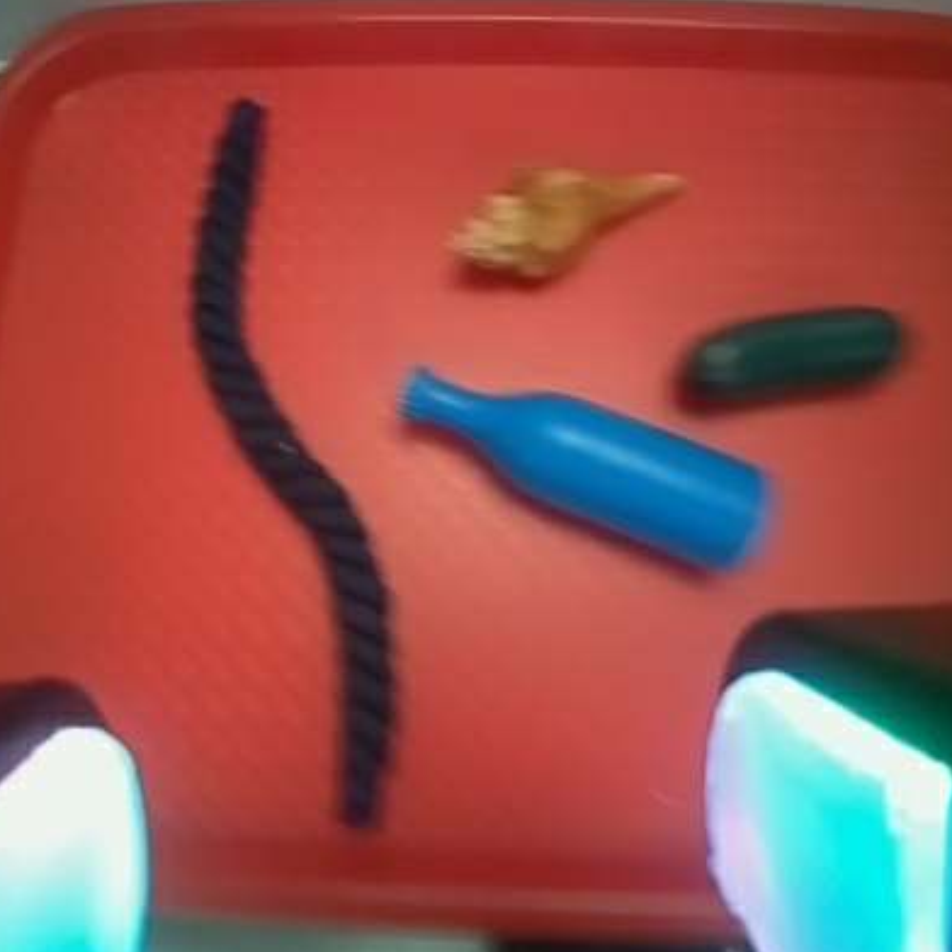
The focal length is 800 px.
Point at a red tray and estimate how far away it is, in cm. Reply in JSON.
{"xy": [897, 161], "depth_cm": 27.7}
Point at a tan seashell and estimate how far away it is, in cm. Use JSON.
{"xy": [530, 231], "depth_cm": 24.5}
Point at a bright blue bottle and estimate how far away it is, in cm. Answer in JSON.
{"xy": [693, 501], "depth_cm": 22.8}
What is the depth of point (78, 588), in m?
0.25
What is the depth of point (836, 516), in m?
0.25
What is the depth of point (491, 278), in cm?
26.9
